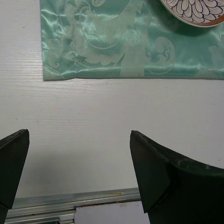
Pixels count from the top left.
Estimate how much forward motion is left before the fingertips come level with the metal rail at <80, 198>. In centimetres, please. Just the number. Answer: 1.1
